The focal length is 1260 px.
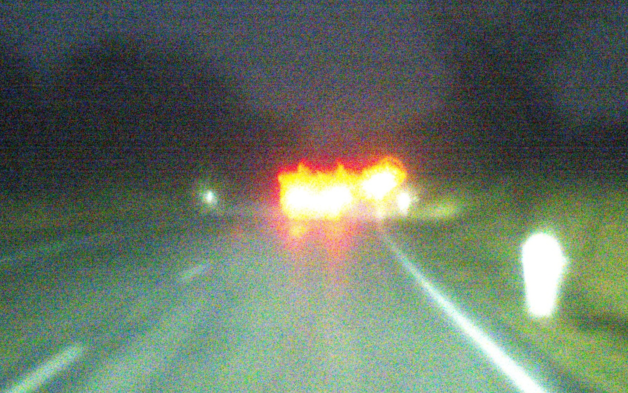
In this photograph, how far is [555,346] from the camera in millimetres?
11564

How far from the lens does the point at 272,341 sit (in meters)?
11.8

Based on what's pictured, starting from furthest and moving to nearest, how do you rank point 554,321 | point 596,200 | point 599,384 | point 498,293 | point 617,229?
point 596,200 → point 617,229 → point 498,293 → point 554,321 → point 599,384

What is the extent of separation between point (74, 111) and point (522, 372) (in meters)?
44.6

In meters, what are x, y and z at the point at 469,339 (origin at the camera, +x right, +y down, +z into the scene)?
(1.52, 1.39, 12.38)

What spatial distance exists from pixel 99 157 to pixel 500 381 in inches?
1863

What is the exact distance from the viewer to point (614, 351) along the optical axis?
11110 mm

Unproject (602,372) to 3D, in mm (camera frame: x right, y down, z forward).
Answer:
(2301, 1389, 10034)

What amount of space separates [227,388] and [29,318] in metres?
4.88

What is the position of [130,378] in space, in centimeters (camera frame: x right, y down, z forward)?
(-137, 135, 941)

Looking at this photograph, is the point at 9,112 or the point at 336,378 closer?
the point at 336,378

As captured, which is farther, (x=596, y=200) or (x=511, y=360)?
(x=596, y=200)

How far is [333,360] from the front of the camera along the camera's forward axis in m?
10.5

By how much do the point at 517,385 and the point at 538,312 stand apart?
4.59 m

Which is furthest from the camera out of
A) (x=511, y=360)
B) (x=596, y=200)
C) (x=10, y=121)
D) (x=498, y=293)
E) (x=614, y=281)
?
(x=10, y=121)

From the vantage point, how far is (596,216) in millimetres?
28630

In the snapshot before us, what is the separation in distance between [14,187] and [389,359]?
31108 millimetres

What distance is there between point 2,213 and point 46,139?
13.2 m

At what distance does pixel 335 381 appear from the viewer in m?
9.59

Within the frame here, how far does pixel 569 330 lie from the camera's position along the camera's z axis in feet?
40.4

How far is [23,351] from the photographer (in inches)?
429

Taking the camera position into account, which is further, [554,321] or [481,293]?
[481,293]

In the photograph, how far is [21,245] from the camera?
2644 cm
